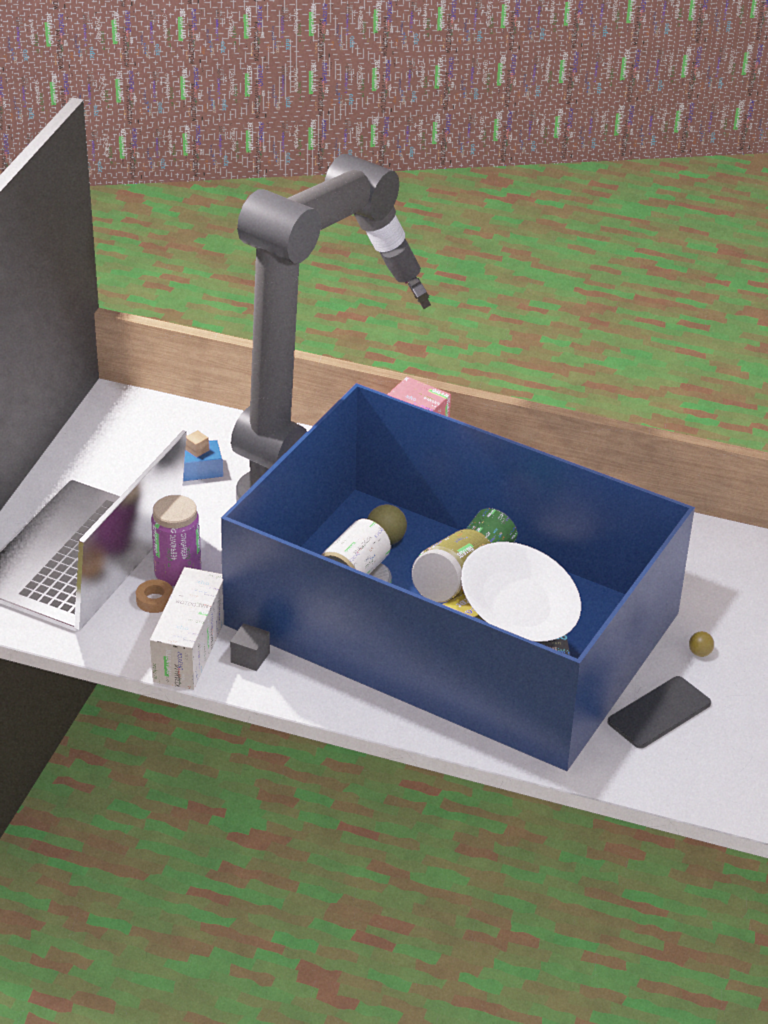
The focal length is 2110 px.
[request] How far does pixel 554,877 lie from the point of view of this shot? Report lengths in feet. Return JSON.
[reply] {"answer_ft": 12}
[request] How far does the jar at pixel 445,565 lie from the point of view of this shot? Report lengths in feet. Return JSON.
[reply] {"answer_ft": 10}
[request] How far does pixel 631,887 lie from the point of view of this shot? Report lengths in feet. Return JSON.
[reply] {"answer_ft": 12}
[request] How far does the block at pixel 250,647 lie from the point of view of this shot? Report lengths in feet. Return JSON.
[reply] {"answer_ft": 11}
